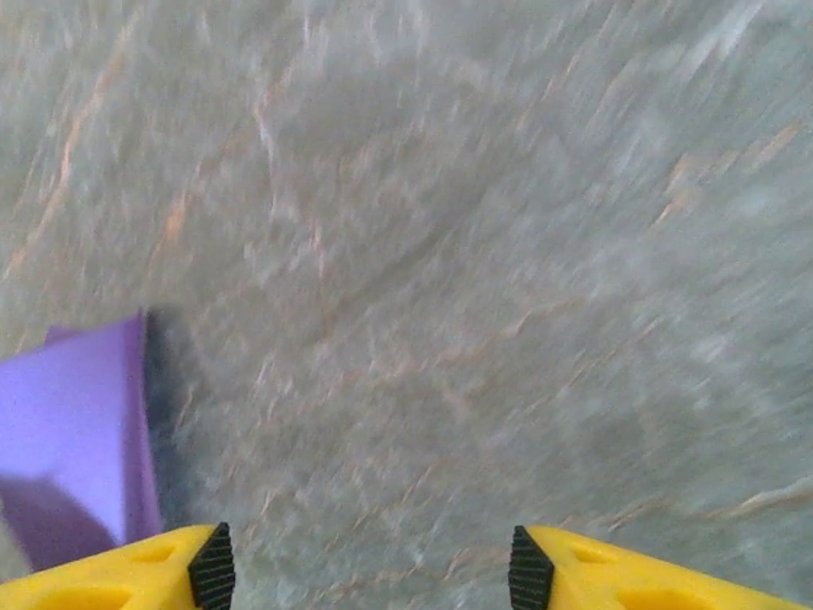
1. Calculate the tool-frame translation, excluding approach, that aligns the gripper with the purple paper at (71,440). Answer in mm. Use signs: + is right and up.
[-147, -93]
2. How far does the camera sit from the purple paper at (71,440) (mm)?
277
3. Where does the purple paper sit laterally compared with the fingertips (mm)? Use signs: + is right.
-147
